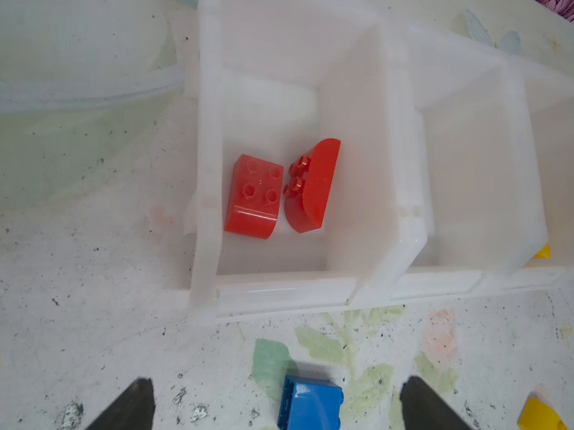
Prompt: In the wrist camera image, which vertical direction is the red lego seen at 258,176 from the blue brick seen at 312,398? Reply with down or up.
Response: Up

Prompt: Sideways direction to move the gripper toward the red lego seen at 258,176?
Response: Left

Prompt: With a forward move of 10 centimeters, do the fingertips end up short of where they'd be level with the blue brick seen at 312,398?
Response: No

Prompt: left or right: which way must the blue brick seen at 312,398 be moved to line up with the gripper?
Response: Left

